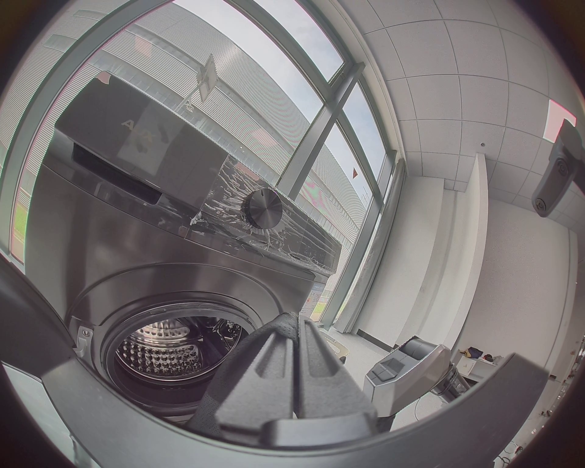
As seen in the photo, which lies farther from the camera: the spot at (387, 104) or the spot at (191, 200)?
Answer: The spot at (387, 104).
what depth is the spot at (312, 136) at
Answer: Roughly 1.035m.
Give the depth of the spot at (184, 136) relative to the camera.
Answer: Roughly 0.143m.
For my depth test, please say which of the spot at (147, 237) and the spot at (413, 196) is the farther object.
Answer: The spot at (413, 196).
Tell me the distance from the camera to the spot at (376, 237).
Answer: Roughly 2.116m.
What's the length of the vector from the spot at (387, 104) to the spot at (191, 200)?
Answer: Roughly 2.308m.
